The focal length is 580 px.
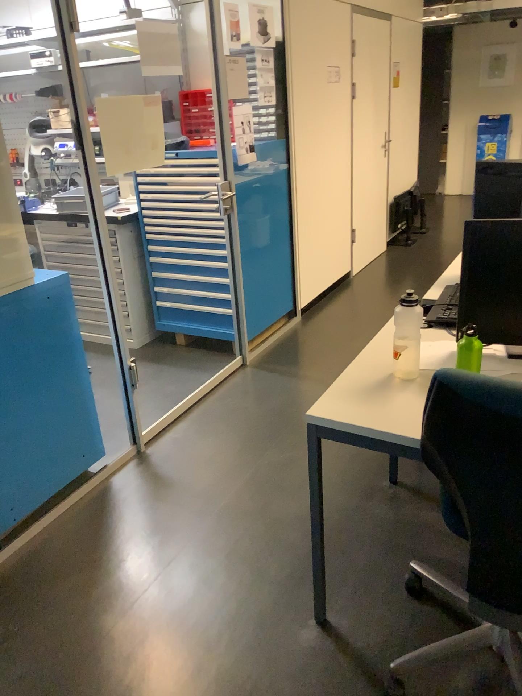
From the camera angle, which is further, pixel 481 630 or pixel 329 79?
pixel 329 79

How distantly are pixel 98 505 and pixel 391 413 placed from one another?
55.8 inches

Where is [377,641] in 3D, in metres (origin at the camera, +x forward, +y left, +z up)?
(1.68, -0.34, -0.88)

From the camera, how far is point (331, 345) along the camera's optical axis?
3736mm

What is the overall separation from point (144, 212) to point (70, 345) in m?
1.56

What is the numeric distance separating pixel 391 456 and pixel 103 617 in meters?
1.17

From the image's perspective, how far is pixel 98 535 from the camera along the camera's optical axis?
86.3 inches

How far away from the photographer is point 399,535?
208 centimetres

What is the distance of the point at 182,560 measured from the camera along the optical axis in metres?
2.05

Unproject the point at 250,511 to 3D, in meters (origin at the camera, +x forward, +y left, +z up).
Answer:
(2.28, 0.04, -0.67)

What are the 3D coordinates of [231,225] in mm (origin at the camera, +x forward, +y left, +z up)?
(3244, 161, 645)

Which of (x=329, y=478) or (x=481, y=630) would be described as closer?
(x=481, y=630)

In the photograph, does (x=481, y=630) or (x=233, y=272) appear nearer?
(x=481, y=630)

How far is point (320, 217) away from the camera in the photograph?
4309 millimetres

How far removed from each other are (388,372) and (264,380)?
66.7 inches

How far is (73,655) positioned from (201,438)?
122 cm

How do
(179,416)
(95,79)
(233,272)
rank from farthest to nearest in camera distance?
(95,79), (233,272), (179,416)

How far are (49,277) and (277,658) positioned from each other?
156 centimetres

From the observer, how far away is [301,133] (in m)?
3.84

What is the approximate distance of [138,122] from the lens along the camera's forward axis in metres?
2.46

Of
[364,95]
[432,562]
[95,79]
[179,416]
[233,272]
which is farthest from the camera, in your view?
[364,95]

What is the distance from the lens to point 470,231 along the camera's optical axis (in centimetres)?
171

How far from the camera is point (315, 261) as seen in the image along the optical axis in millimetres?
4320
